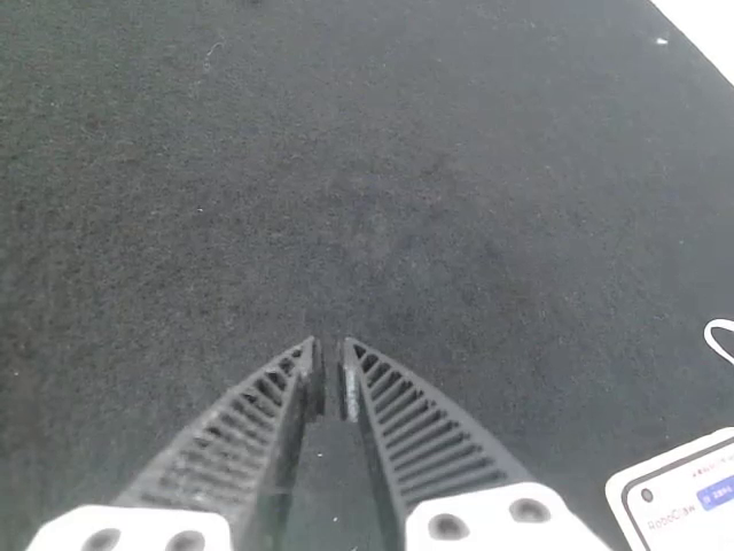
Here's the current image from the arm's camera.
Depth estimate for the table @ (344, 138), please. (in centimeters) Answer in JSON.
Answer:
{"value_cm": 29.1}
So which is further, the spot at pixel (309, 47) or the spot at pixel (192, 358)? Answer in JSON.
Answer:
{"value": "spot at pixel (309, 47)"}
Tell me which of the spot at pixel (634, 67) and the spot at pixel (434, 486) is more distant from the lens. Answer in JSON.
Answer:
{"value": "spot at pixel (634, 67)"}
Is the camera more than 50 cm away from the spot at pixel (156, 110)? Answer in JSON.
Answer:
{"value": false}
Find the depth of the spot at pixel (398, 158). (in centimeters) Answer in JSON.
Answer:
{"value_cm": 29.2}
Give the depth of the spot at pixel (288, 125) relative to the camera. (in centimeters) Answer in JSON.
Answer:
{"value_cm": 28.8}
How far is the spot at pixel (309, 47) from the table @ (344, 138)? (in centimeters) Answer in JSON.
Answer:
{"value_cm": 7.1}
